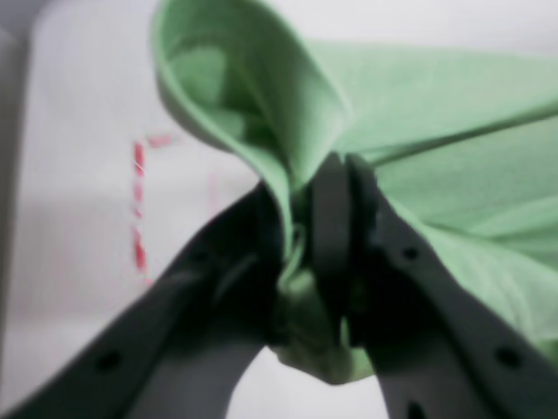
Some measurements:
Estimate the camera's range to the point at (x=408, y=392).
81 millimeters
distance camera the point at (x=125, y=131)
490 millimeters
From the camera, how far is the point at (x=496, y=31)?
384 millimeters
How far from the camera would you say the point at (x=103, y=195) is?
472 millimeters
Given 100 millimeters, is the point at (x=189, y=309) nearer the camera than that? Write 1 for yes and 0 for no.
1
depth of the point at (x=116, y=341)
68 millimeters
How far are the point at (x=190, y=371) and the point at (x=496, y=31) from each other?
415 millimeters
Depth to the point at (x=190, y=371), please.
74 millimeters
